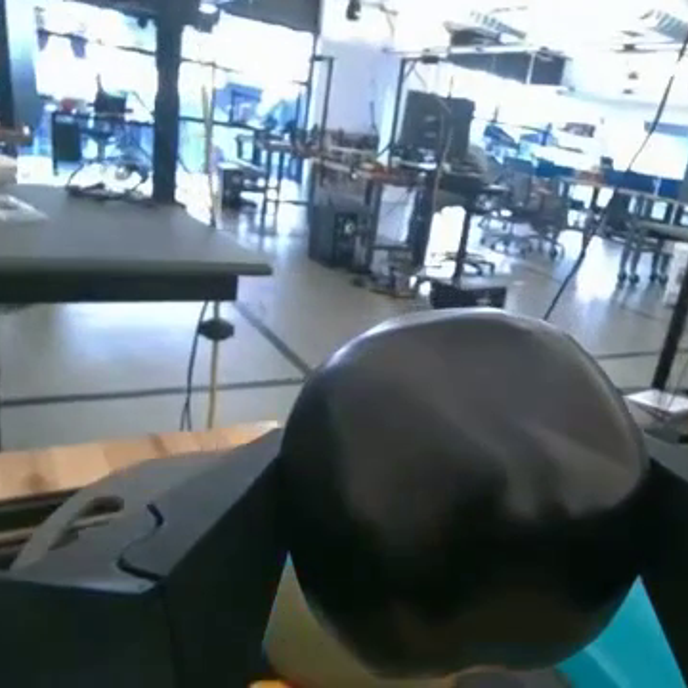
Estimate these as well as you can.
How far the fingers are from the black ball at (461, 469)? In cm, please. 2.9cm
